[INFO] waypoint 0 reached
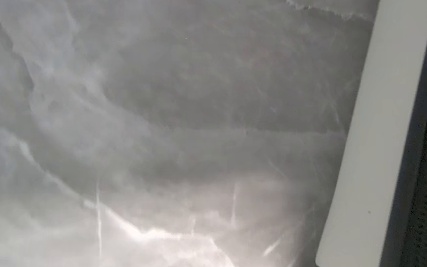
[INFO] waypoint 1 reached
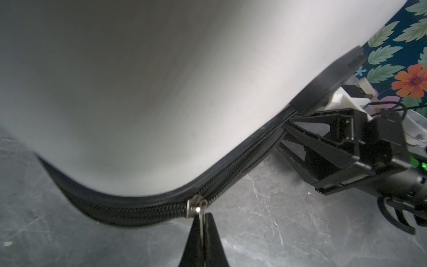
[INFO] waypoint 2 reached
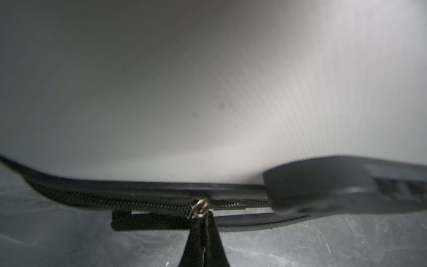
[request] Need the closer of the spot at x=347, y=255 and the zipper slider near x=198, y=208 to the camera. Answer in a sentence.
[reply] The zipper slider near x=198, y=208 is closer.
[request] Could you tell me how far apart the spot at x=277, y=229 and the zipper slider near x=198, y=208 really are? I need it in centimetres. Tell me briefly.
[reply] Looks like 17.0 cm.
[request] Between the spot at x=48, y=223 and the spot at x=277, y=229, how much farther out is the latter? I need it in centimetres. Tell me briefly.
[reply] Roughly 5.9 cm.
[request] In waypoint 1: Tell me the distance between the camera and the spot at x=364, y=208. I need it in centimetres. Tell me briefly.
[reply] 25.9 cm.
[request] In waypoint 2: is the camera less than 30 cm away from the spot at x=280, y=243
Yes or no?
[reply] Yes.
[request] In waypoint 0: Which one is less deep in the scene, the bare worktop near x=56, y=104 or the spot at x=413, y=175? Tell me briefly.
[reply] Closer: the spot at x=413, y=175
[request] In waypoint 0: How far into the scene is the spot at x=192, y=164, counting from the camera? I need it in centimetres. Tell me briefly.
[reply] Somewhere near 18.6 cm.
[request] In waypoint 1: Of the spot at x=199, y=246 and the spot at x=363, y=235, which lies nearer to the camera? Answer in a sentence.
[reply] The spot at x=199, y=246 is closer to the camera.
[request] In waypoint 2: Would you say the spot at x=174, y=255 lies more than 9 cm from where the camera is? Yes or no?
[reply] Yes.
